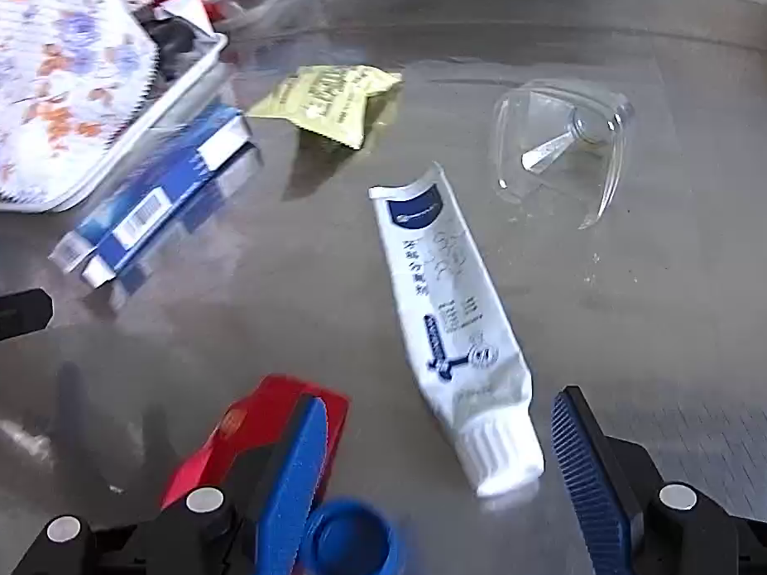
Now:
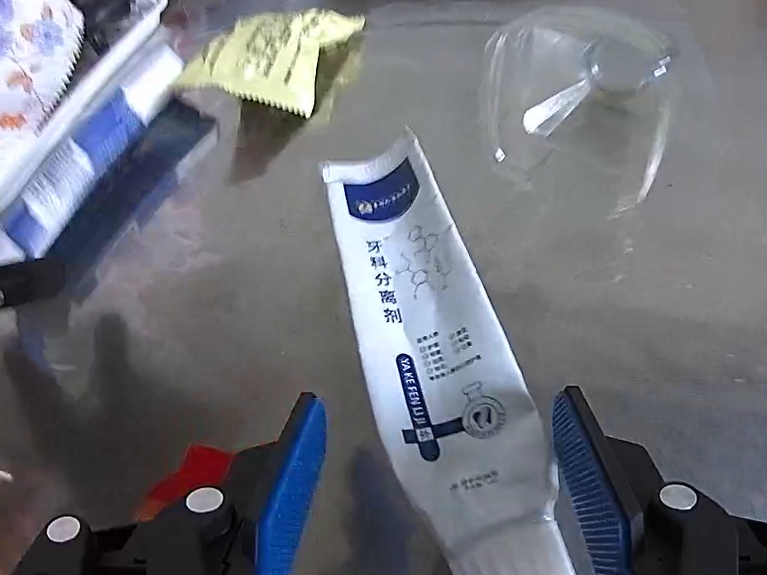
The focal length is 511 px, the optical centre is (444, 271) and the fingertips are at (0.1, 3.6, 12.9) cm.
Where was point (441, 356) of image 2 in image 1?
[455, 317]
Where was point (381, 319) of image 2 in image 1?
[413, 292]
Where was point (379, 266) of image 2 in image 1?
[412, 258]
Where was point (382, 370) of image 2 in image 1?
[414, 325]
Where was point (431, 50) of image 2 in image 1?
[457, 103]
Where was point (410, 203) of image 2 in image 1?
[436, 216]
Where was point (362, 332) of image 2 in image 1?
[400, 299]
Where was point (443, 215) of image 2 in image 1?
[461, 225]
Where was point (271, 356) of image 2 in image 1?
[318, 334]
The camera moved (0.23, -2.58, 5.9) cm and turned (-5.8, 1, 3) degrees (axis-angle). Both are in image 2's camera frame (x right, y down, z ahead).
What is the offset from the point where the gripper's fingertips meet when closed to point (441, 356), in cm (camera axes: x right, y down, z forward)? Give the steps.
In image 1: (455, 317)
Lens distortion: small
With the camera's turn undone = (455, 317) rotated by (5.8, -1, -3) degrees = (447, 265)
Disparity in y = 265 - 356 = -91 px
Pixels from centre = 265 - 271 = -6 px
Depth = (focal length * move down - pixels from centre * move ahead) / disparity = (511 * (-2.58) - (-6) * 5.9) / (-91) = (-1318.38 - (-35.4)) / (-91) = -1282.98 / (-91) = 14.1 cm
Right of the camera = (x - centre x) * depth / focal length = (441 - 444) * 14.1 / 511 = -0.1 cm
Down from the camera = (y - centre y) * depth / focal length = (356 - 271) * 14.1 / 511 = 2.3 cm
From the fingertips = (right, down, depth) - fingertips = (-0.1, 2.3, 14.1) - (0.1, 3.6, 12.9) = (-0.2, -1.3, 1.2) cm
Between the fingers? maybe
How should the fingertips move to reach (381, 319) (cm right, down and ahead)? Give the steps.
In image 1: (413, 292)
Lens distortion: small
With the camera's turn undone = (413, 292) rotated by (5.8, -1, -3) degrees = (404, 242)
Disparity in y = 242 - 319 = -77 px
Pixels from centre = 242 - 271 = -29 px
Depth = (focal length * move down - pixels from centre * move ahead) / disparity = (511 * (-2.58) - (-29) * 5.9) / (-77) = (-1318.38 - (-171.1)) / (-77) = -1147.28 / (-77) = 14.9 cm
Right of the camera = (x - centre x) * depth / focal length = (381 - 444) * 14.9 / 511 = -1.8 cm
Down from the camera = (y - centre y) * depth / focal length = (319 - 271) * 14.9 / 511 = 1.4 cm
From the fingertips = (right, down, depth) - fingertips = (-1.8, 1.4, 14.9) - (0.1, 3.6, 12.9) = (-1.9, -2.2, 2.0) cm
Between the fingers? no
